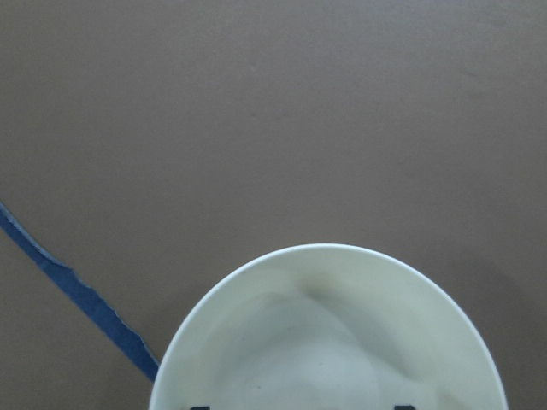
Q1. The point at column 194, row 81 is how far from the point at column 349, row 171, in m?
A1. 0.095 m

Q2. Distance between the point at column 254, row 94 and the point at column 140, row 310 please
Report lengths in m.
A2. 0.123 m

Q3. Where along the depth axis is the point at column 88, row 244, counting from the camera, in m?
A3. 0.188 m

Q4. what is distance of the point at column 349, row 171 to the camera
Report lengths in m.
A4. 0.205 m

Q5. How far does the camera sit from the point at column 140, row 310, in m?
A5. 0.182 m

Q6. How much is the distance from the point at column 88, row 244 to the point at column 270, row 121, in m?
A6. 0.109 m

